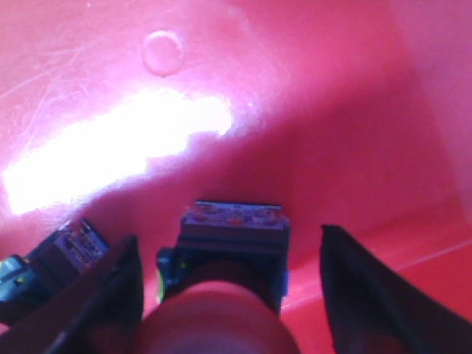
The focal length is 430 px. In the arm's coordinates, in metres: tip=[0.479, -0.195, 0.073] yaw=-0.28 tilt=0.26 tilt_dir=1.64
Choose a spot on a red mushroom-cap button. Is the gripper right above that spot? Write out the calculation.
Red mushroom-cap button: pixel (216, 318)
Going straight down, the gripper lands at: (237, 265)
Offset right in the image ≈ -0.002 m
Offset up in the image ≈ 0.003 m
Image right, in the arm's axes = (cos(yaw), sin(yaw)) = (cos(-0.28), sin(-0.28)) = (0.961, -0.276)
Image up, in the arm's axes = (-sin(yaw), cos(yaw)) = (0.276, 0.961)
Move = offset right · image right + offset up · image up = -0.002 · (0.961, -0.276) + 0.003 · (0.276, 0.961) = (-0.001, 0.003) m
Target = tip + move = (0.479, -0.195) + (-0.001, 0.003) = (0.478, -0.192) m
Length of the move = √((-0.001)² + 0.003²) = 0.003 m
Lined up (within 0.02 m)? 0.003 < 0.02, so yes
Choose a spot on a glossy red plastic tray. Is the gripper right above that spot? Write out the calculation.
Glossy red plastic tray: pixel (299, 61)
Going straight down, the gripper lands at: (237, 265)
Offset right in the image ≈ 0.020 m
Offset up in the image ≈ 0.058 m
Image right, in the arm's axes = (cos(yaw), sin(yaw)) = (cos(-0.28), sin(-0.28)) = (0.961, -0.276)
Image up, in the arm's axes = (-sin(yaw), cos(yaw)) = (0.276, 0.961)
Move = offset right · image right + offset up · image up = 0.020 · (0.961, -0.276) + 0.058 · (0.276, 0.961) = (0.035, 0.050) m
Target = tip + move = (0.479, -0.195) + (0.035, 0.050) = (0.514, -0.145) m
Length of the move = √(0.035² + 0.050²) = 0.061 m
Lined up (within 0.02 m)? 0.061 ≥ 0.02, so no
